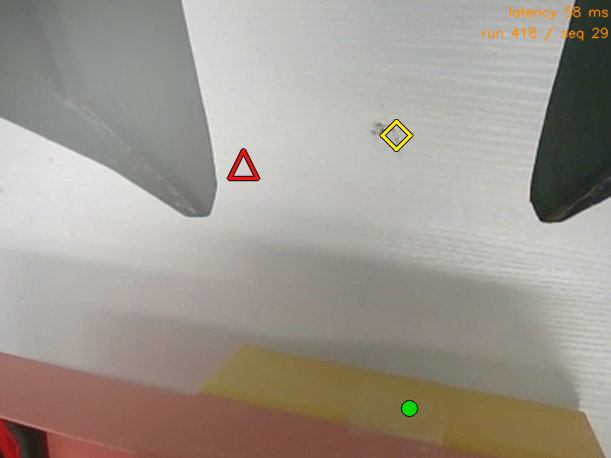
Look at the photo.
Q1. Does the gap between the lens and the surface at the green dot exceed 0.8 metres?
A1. No.

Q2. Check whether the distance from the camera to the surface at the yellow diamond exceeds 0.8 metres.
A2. No.

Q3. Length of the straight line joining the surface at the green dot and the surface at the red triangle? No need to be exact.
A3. 0.16 metres.

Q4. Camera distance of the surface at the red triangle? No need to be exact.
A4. 0.37 metres.

